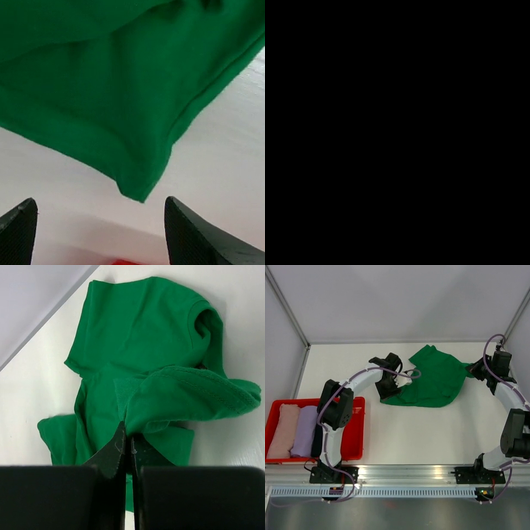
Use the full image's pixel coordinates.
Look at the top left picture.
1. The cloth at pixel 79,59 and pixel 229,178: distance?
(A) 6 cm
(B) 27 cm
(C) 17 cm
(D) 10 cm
D
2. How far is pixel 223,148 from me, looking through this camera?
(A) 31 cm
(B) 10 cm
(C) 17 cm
C
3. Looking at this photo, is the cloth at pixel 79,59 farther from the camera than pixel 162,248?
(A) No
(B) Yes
A
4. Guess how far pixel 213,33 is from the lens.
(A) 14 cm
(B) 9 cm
A
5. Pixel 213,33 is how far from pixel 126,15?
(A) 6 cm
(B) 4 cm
B
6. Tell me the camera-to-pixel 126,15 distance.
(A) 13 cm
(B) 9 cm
A
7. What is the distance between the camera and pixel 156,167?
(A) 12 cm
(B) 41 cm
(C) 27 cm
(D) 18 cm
D
